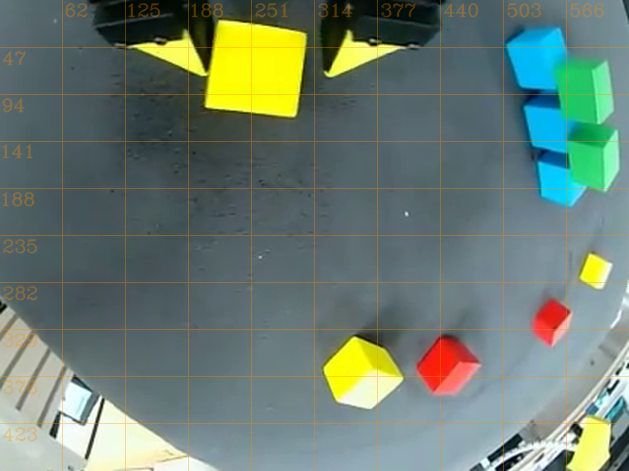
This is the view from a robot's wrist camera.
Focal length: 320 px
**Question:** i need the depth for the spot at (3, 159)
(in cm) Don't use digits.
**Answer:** Nine centimetres

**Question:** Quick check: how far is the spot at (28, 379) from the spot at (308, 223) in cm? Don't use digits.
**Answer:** Forty-eight centimetres

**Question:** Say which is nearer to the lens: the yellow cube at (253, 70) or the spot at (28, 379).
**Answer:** The yellow cube at (253, 70)

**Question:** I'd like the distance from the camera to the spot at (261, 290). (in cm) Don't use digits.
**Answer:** Sixteen centimetres

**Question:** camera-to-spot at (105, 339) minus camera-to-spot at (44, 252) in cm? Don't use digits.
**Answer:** Three centimetres

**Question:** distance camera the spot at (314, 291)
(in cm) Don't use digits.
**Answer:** Seventeen centimetres

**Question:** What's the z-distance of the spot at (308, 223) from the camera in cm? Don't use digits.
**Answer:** Fifteen centimetres

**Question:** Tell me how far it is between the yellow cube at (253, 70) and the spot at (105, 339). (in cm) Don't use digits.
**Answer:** Sixteen centimetres

